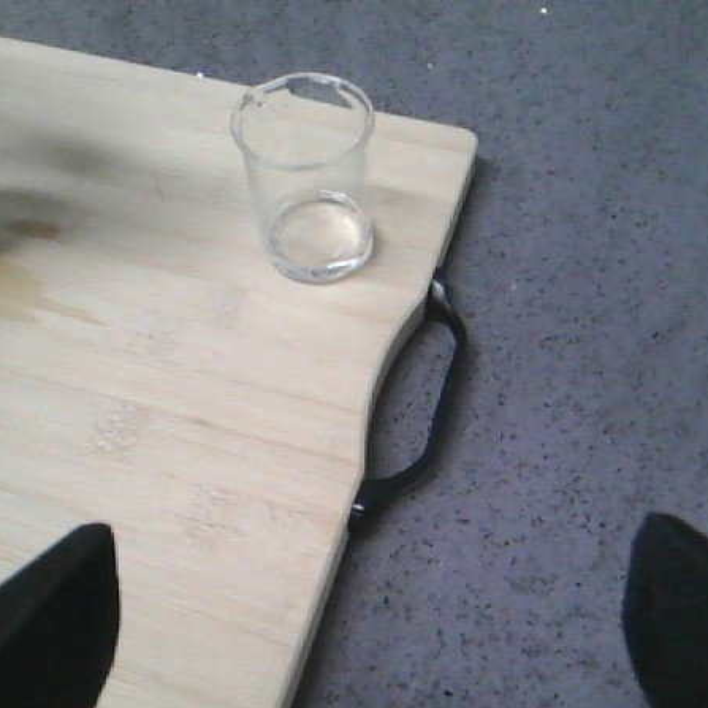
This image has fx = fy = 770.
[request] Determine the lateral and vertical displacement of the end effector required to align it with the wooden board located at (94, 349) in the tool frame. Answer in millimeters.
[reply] 104 millimetres to the left, then 24 millimetres down
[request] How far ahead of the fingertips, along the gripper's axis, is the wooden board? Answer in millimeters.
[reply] approx. 171 millimetres
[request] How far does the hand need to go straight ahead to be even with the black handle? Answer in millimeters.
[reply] approx. 126 millimetres
